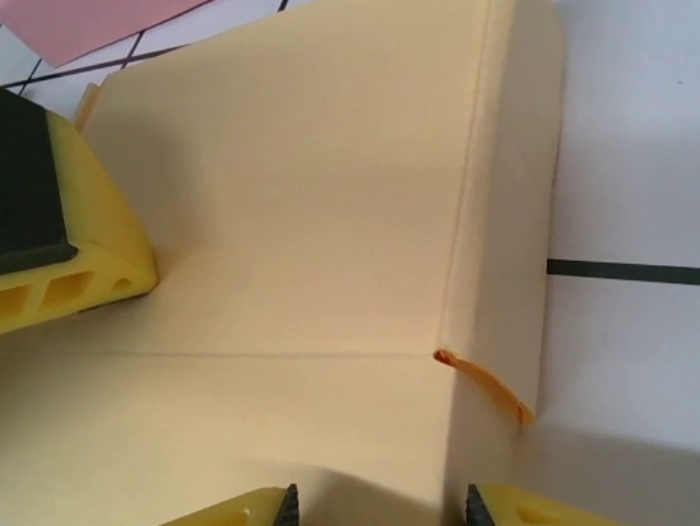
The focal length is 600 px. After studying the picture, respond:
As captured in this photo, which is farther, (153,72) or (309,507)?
(153,72)

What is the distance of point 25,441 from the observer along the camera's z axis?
0.137m

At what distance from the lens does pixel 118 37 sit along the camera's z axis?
12.66 inches

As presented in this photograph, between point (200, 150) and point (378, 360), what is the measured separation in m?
0.084

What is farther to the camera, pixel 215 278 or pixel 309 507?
pixel 215 278

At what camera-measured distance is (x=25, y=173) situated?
0.113m

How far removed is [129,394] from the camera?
125mm

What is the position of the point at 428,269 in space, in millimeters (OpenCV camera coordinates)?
(13, 1, 102)

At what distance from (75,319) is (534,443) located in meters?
0.112

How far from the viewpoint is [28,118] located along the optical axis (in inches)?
4.78

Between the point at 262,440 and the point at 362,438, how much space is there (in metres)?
0.020

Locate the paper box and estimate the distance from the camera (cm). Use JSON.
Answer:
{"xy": [296, 232], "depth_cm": 12.3}

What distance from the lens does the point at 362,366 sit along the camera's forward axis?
0.099m

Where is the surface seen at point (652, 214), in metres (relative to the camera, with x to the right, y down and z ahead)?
(0.067, -0.011, 0.130)

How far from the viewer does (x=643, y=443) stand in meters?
0.109

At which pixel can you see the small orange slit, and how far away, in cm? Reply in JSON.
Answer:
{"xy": [485, 376], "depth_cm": 9.9}

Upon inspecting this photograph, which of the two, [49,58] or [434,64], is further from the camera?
[49,58]

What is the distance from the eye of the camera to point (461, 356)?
9.2cm

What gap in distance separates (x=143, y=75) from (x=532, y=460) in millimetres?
160
